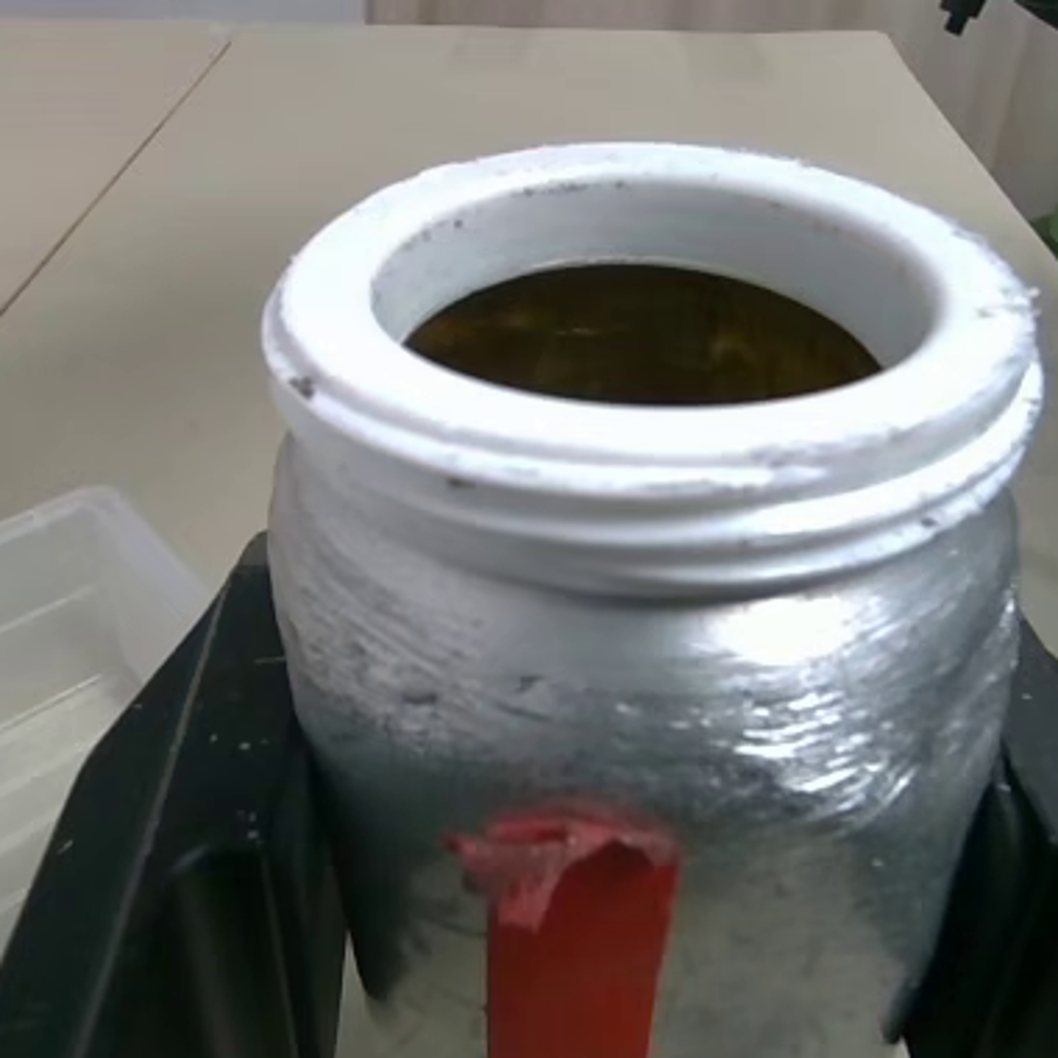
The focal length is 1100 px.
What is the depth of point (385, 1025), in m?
0.076
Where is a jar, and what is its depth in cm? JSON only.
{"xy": [664, 563], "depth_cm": 5.1}
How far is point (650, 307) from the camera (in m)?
0.076
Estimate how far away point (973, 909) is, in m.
0.065
